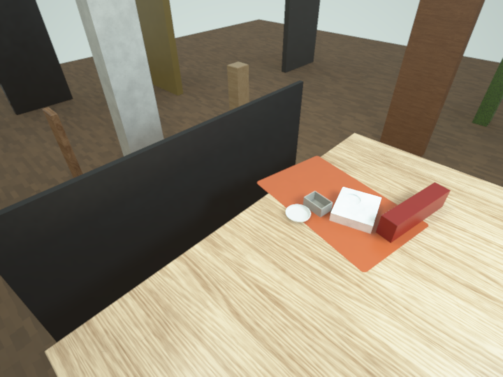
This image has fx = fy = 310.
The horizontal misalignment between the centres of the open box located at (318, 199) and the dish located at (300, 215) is 2.6 in.
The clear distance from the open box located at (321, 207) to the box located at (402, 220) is 5.2 in.
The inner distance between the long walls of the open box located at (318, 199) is 1.6 in.
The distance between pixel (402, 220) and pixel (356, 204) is 5.5 in.
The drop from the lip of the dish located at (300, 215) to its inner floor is 0.3 in.
